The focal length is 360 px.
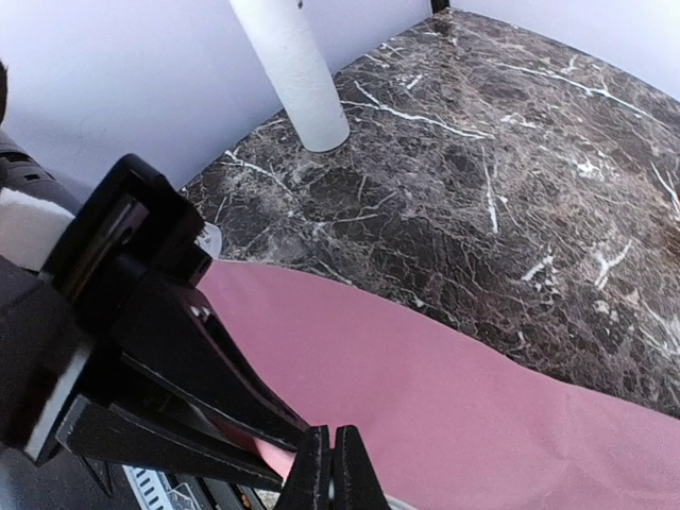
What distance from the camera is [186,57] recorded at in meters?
0.424

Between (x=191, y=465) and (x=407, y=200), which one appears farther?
(x=407, y=200)

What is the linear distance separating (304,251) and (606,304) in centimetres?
29.8

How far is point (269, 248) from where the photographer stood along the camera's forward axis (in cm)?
39.3

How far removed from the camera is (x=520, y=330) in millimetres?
271

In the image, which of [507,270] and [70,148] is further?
[70,148]

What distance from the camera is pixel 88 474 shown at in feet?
1.011

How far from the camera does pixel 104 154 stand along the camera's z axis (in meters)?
0.438

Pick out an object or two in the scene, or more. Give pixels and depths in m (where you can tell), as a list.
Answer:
- pink racket cover (425, 392)
- bench (510, 159): 0.356 m
- wall (128, 96): 0.408 m

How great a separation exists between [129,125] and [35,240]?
0.459 metres

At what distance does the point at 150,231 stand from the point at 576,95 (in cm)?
51.2

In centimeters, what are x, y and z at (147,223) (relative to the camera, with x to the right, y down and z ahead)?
(-5.6, -1.0, 10.2)

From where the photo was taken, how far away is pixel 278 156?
0.466 m

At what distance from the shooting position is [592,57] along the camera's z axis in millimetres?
401

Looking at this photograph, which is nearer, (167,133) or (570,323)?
(570,323)

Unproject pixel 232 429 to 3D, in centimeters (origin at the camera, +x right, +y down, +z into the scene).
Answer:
(-3.0, 5.3, 10.1)

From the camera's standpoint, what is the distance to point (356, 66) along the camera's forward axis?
53.0 centimetres

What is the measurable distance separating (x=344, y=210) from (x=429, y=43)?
359 millimetres
